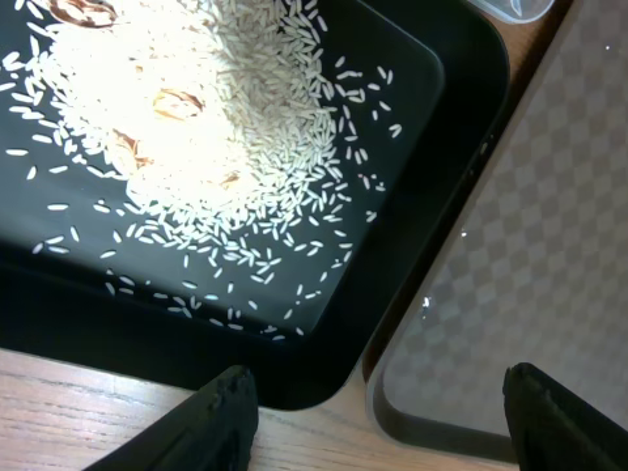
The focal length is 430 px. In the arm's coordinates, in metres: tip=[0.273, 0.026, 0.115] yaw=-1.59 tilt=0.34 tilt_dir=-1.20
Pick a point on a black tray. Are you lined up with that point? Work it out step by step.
Black tray: pixel (38, 308)
Going straight down, the gripper lands at: (297, 225)
Offset right in the image ≈ -0.109 m
Offset up in the image ≈ -0.022 m
Image right, in the arm's axes = (cos(yaw), sin(yaw)) = (cos(-1.59), sin(-1.59)) = (-0.019, -1.000)
Image up, in the arm's axes = (-sin(yaw), cos(yaw)) = (1.000, -0.019)
Move = offset right * image right + offset up * image up = -0.109 * (-0.019, -1.000) + (-0.022) * (1.000, -0.019) = (-0.020, 0.109) m
Target = tip + move = (0.273, 0.026) + (-0.020, 0.109) = (0.253, 0.135) m
Length of the move = sqrt((-0.020)^2 + 0.109^2) = 0.111 m
Lined up (within 0.02 m)? 0.111 >= 0.02, so no
